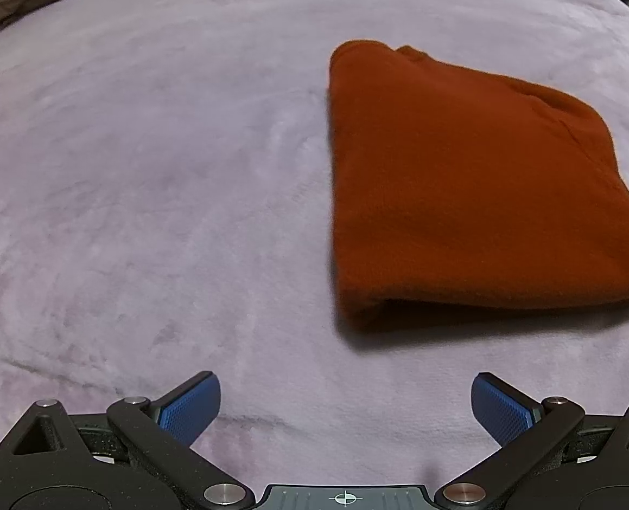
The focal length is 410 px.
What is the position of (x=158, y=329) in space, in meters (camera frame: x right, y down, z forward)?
(-0.099, 0.046, 0.240)

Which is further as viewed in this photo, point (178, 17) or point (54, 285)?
point (178, 17)

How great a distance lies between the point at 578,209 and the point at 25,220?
44.2cm

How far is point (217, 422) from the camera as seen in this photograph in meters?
0.20

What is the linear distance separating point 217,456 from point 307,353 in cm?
7.8

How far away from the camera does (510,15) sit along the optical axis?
0.48m

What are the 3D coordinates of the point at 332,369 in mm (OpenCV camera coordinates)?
(10, 64, 218)

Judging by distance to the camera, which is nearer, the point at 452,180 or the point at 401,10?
the point at 452,180

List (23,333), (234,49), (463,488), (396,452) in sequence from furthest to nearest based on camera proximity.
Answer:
(234,49), (23,333), (396,452), (463,488)

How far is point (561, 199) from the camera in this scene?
0.22 m

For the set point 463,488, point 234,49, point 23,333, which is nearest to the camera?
point 463,488

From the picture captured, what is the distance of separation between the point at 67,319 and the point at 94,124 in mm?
231

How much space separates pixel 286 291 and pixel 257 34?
1.190ft

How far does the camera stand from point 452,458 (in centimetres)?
18.5

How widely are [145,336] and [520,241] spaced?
0.23 meters

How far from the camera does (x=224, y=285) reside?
0.25 metres

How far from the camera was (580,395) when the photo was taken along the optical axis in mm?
193

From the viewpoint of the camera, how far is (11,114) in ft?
1.38

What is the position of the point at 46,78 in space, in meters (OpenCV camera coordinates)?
(-0.397, -0.264, 0.460)

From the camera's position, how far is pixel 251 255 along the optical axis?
0.867ft

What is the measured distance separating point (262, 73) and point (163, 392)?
1.058 feet

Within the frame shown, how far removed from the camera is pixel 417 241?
0.22m

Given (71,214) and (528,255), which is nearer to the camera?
(528,255)
